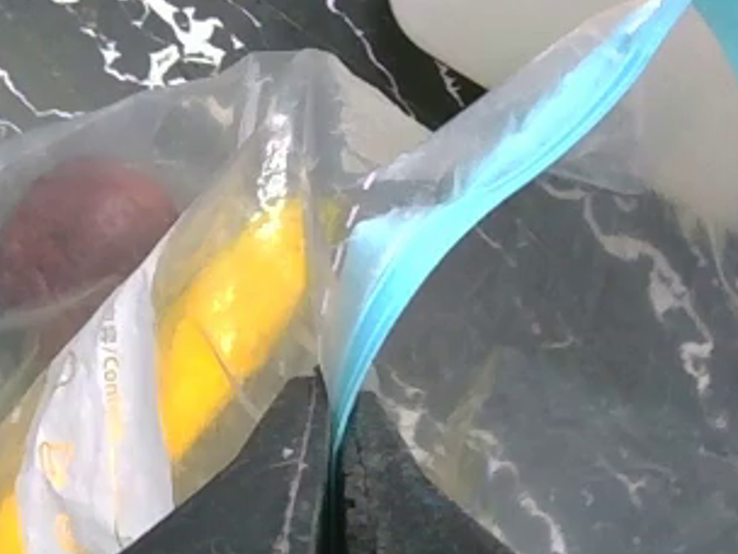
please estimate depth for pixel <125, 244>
36.4 cm
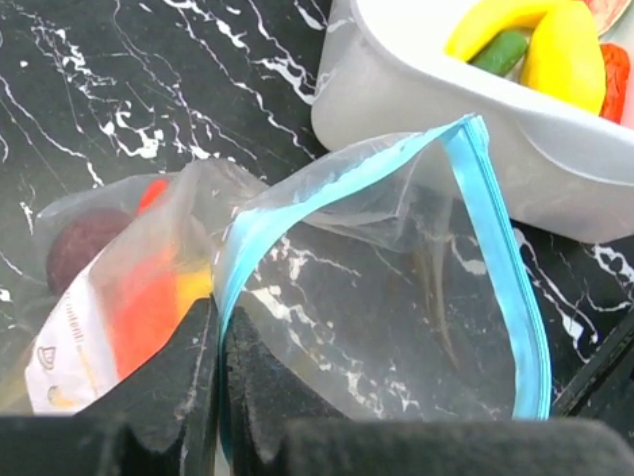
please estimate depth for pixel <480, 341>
42.2 cm
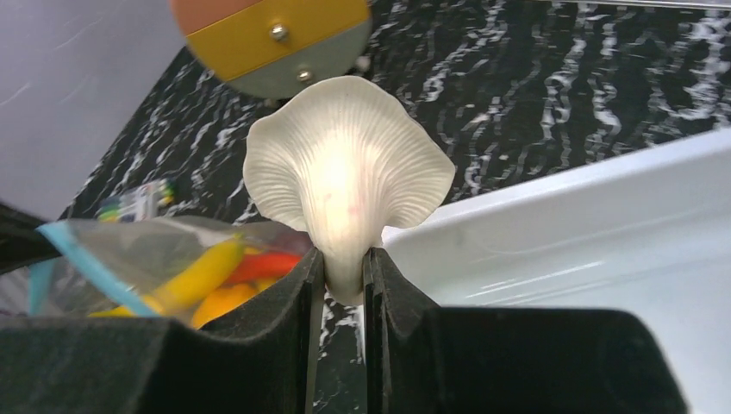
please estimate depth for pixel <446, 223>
28.2 cm
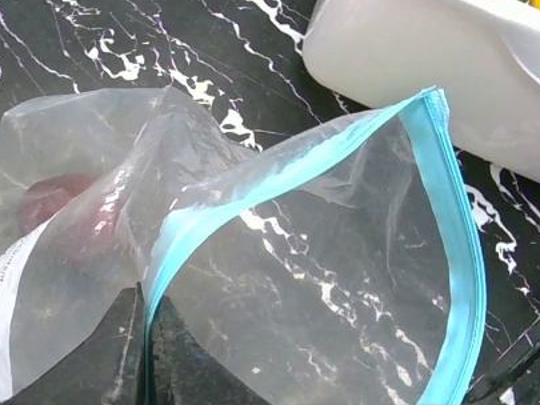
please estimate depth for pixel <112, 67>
40.5 cm
